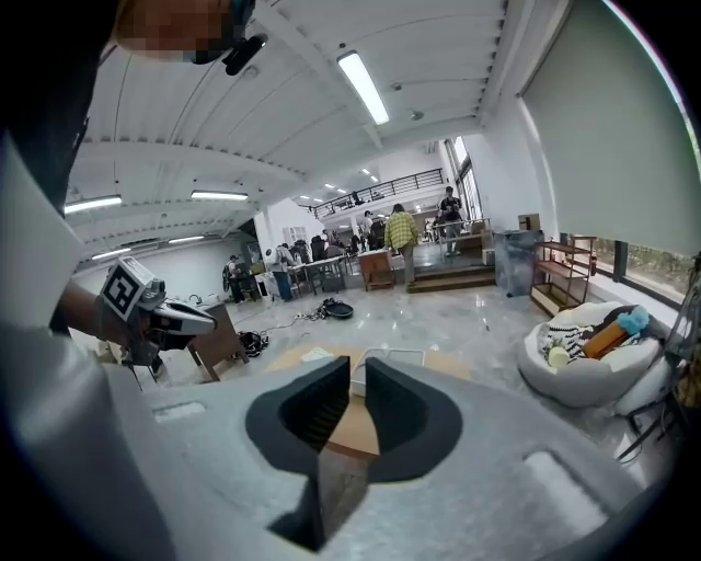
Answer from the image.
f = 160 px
**What depth would a depth sensor at the camera report for the spot at pixel (311,325)? [meters]**
2.4

**Can you tell how far the spot at pixel (252,282) is from the camera? [meters]**
4.8

**Let me know the depth of the spot at pixel (267,169). [meters]**
2.6

**What depth does the camera see the spot at pixel (216,215) at? [meters]**
3.8

